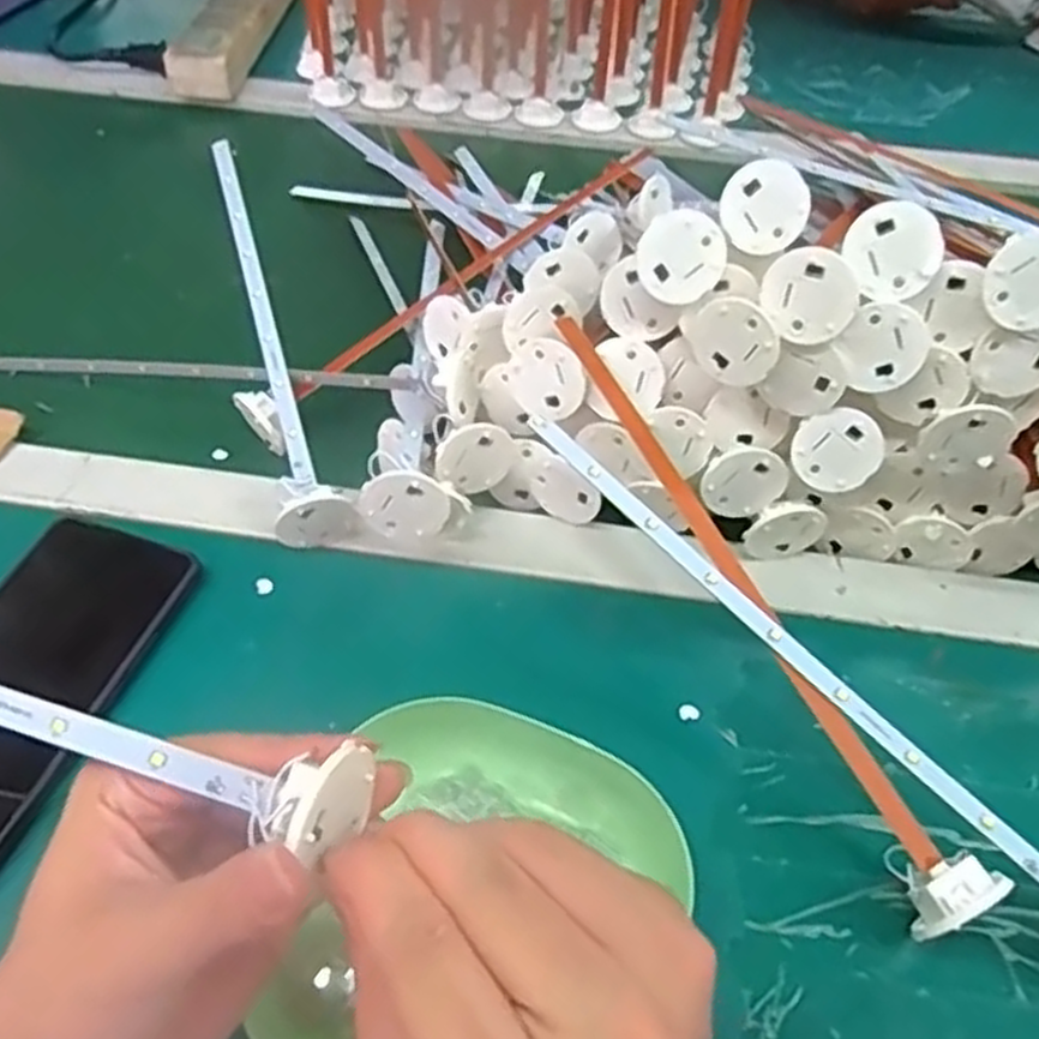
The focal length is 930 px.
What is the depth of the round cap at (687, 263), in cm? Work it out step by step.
Opposite edges: (681, 208), (681, 306)
Physical size ≈ 4.3 cm
Size in pixels = 306 − 208 = 98 px
Distance from the camera = focal length × physical size / size in pixels = 930 × 4.3 / 98 = 40.8 cm
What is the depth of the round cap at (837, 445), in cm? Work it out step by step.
Opposite edges: (789, 452), (885, 451)
Physical size ≈ 4.3 cm
Size in pixels = √((885 − 789)² + (452 − 451)²) = 96 px
Distance from the camera = focal length × physical size / size in pixels = 930 × 4.3 / 96 = 41.7 cm
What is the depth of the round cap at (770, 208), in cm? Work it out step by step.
Opposite edges: (764, 158), (764, 256)
Physical size ≈ 4.3 cm
Size in pixels = 256 − 158 = 98 px
Distance from the camera = focal length × physical size / size in pixels = 930 × 4.3 / 98 = 40.8 cm
